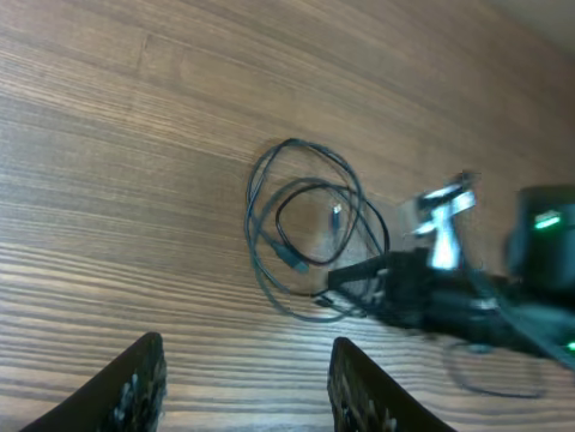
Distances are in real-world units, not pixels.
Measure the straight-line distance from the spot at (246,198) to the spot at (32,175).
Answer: The spot at (246,198) and the spot at (32,175) sit about 193 millimetres from each other.
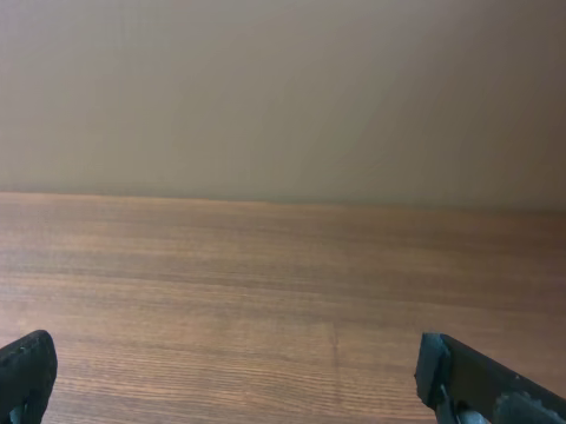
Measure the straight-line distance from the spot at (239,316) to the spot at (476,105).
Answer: The spot at (239,316) and the spot at (476,105) sit about 472 millimetres from each other.
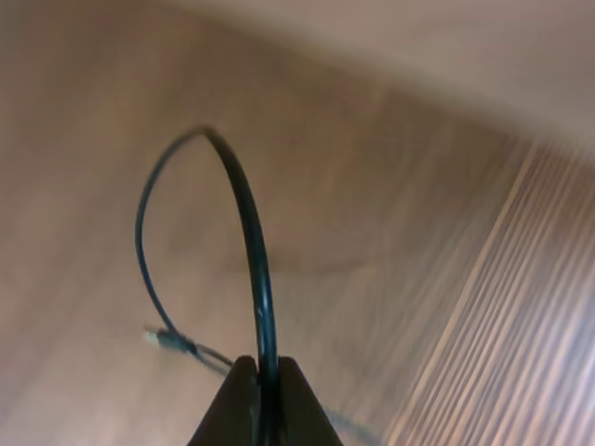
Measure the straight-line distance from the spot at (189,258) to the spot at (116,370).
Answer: The spot at (189,258) and the spot at (116,370) sit about 104 millimetres from each other.
